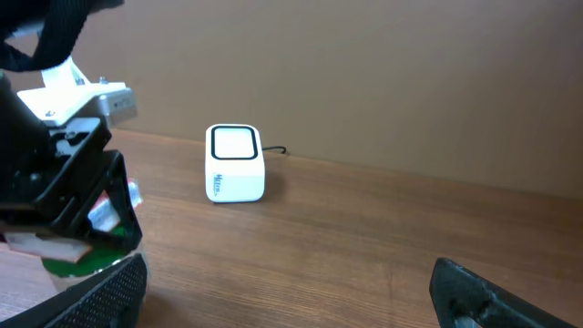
### How much is the width of the scanner at column 235, row 163? (in m) Just the number.
0.089

### Looking at this photo, what's the depth of the scanner at column 235, row 163? (in m) Just the number.
0.447

